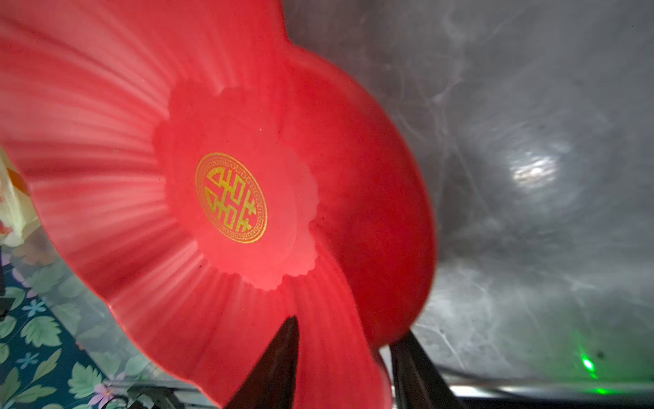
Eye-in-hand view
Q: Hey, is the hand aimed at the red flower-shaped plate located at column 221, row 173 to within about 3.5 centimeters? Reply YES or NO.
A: NO.
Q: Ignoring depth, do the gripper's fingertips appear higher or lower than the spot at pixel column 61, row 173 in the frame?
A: Lower.
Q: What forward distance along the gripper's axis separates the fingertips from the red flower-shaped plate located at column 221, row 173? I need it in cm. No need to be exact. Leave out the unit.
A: 8
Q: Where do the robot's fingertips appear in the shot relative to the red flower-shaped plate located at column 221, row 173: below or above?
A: Below.
